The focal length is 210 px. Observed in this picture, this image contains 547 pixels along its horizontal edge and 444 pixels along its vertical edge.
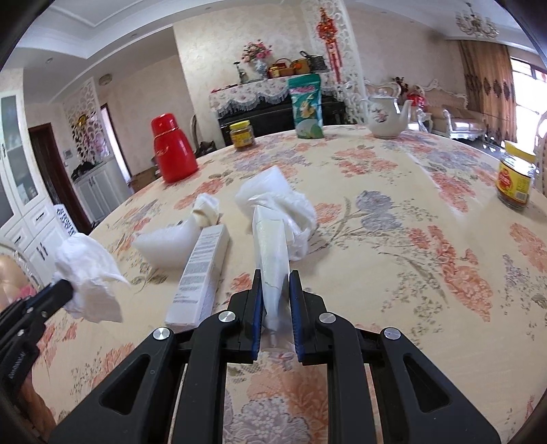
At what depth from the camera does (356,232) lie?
0.25 meters

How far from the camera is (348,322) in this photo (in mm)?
72

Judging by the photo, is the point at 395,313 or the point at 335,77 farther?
the point at 335,77

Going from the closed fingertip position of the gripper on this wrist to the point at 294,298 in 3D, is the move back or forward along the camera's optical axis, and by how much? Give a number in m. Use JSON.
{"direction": "back", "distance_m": 0.035}

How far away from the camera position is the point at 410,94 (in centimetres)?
252.5

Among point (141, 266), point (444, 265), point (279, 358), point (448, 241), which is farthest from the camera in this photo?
point (141, 266)

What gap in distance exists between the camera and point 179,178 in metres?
0.64

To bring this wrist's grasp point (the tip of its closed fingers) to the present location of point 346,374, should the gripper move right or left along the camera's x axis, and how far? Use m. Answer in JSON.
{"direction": "right", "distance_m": 0.020}

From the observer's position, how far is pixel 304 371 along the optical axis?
131 mm

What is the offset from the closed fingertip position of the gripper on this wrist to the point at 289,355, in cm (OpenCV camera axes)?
(1.0, 6.7, 1.6)

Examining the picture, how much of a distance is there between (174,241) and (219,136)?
8.442 feet

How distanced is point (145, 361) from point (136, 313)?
8.28 inches

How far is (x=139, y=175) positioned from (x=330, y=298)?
172.89 inches

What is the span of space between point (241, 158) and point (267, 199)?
1.619 feet

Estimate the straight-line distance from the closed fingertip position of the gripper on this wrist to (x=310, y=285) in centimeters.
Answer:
8.4

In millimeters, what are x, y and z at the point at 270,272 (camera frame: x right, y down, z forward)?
(-3, 24, 108)

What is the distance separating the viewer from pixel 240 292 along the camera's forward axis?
97mm

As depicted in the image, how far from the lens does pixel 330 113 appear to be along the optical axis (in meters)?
2.31

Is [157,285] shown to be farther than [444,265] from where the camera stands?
Yes

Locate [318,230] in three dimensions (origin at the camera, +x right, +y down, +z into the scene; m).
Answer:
(0.056, 0.005, 0.275)

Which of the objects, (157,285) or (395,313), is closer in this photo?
(395,313)

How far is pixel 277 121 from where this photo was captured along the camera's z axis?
2.21 m

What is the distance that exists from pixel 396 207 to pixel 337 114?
2555mm

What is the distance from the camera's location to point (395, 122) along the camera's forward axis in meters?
0.53

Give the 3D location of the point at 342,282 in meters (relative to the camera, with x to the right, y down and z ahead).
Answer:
(0.066, 0.056, 0.195)

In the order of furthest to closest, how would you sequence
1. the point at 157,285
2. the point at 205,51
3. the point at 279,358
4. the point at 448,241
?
the point at 205,51
the point at 157,285
the point at 448,241
the point at 279,358

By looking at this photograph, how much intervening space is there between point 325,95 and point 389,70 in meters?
1.63
